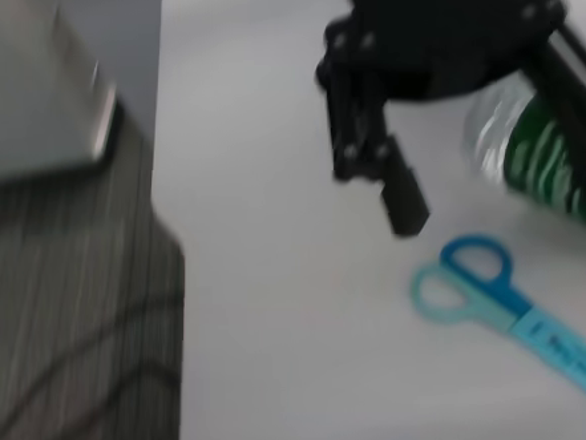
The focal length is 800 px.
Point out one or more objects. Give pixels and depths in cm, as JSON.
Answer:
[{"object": "scissors", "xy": [541, 325], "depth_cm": 35.6}]

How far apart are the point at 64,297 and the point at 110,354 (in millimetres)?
192

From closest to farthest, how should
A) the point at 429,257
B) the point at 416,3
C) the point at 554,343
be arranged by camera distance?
the point at 416,3 → the point at 554,343 → the point at 429,257

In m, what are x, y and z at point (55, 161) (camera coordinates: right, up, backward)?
(-0.508, 0.125, -1.702)

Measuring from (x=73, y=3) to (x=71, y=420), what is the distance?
77.5cm

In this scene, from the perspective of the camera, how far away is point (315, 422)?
0.37 meters

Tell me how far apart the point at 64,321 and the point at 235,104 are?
1071mm

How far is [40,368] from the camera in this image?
4.702ft

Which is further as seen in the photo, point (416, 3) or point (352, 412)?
point (352, 412)

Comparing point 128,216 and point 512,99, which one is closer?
point 512,99

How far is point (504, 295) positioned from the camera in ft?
1.22

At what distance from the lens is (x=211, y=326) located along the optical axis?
418 mm

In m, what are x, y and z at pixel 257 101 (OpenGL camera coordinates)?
(-0.023, 0.077, -0.522)

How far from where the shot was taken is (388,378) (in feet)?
1.21

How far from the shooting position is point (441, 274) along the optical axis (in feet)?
1.29

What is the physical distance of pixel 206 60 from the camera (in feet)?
1.86

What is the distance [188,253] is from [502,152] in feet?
0.60

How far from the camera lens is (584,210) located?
356mm
